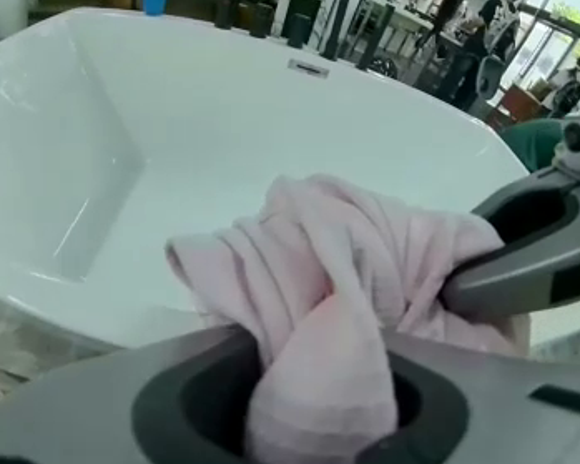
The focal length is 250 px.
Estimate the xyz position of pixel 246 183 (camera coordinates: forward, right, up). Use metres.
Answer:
(0.809, -0.144, 0.158)

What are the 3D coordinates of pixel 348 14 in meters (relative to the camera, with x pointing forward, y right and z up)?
(1.903, 0.587, 2.165)

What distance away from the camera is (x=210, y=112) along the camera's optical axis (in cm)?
64.5

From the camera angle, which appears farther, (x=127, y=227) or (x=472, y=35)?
(x=472, y=35)

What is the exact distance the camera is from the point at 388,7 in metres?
0.438

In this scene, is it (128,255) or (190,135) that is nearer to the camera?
(128,255)

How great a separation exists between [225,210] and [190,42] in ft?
1.599

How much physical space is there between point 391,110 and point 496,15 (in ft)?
7.156

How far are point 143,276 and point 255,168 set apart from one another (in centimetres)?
45.4

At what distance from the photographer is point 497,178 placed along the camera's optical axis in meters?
0.666

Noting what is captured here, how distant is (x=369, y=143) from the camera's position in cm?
72.1

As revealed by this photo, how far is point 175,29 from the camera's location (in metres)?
0.476

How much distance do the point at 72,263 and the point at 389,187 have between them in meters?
0.982

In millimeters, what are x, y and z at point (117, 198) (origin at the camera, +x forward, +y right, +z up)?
(655, -513, 86)

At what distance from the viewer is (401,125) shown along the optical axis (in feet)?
2.216

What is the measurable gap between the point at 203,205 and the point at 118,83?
0.446 metres

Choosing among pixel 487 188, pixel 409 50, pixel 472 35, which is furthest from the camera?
pixel 409 50

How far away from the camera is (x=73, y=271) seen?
0.518 m

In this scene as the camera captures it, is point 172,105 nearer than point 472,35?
Yes

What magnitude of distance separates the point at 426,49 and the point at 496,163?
103.18 inches

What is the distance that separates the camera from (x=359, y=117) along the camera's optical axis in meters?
0.660

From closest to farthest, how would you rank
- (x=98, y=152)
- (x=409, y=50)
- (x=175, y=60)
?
(x=175, y=60)
(x=98, y=152)
(x=409, y=50)

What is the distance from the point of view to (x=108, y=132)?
0.619 metres
